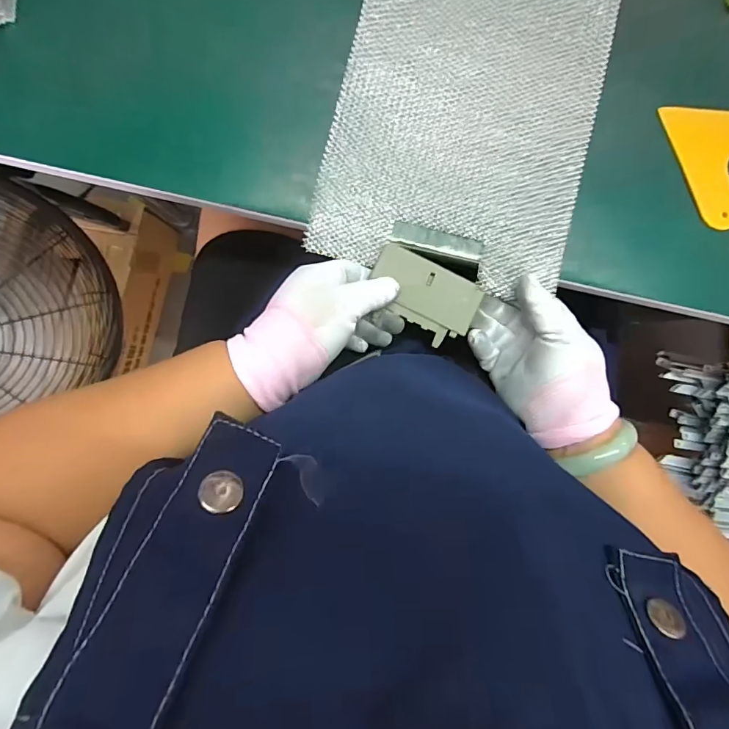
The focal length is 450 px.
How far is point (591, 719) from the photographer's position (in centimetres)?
15.3

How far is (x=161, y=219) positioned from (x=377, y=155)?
2.408 feet

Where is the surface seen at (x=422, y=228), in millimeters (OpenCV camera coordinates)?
(46, -110, 344)

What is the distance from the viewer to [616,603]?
7.35 inches

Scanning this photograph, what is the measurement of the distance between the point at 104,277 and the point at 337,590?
0.785 meters

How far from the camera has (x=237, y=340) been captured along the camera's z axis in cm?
30.1

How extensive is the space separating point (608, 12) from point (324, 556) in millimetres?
440

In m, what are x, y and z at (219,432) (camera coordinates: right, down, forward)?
(-0.052, 0.023, 0.168)

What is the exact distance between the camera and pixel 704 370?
1.755ft

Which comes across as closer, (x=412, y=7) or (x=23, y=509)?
(x=23, y=509)

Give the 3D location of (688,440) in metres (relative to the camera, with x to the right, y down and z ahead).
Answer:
(0.378, 0.084, 0.524)

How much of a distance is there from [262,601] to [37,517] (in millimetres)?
164

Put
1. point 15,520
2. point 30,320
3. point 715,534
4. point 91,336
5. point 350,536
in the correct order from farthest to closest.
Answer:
point 91,336 → point 30,320 → point 715,534 → point 15,520 → point 350,536

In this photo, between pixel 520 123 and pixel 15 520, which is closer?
pixel 15 520

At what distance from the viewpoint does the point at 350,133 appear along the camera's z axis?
32.9 centimetres

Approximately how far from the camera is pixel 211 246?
1.557 feet

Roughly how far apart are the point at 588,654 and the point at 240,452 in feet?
0.468

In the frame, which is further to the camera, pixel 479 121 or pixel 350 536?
pixel 479 121

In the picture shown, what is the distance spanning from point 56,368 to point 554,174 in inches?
29.16

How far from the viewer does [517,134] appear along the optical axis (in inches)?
13.30

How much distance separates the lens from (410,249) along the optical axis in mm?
344

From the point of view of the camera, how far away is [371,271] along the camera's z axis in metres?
0.344

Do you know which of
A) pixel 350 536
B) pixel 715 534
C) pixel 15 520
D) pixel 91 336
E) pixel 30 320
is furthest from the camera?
pixel 91 336
